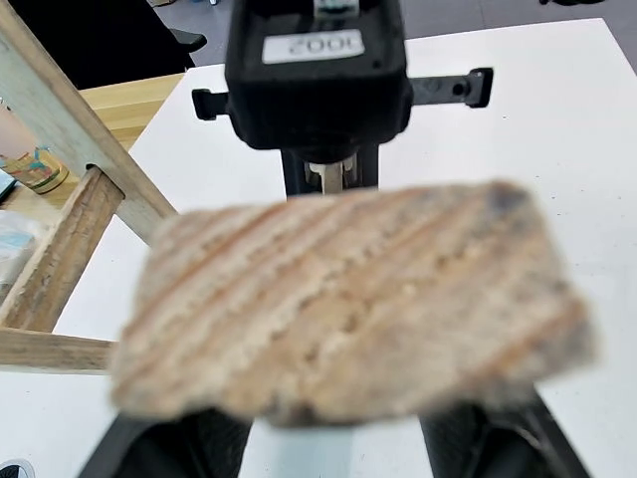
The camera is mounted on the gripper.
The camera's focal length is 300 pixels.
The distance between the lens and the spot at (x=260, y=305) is 6.6 cm.
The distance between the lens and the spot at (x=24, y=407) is 26.4 cm.
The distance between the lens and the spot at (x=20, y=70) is 12.4 cm.
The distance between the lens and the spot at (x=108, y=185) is 17.3 cm.
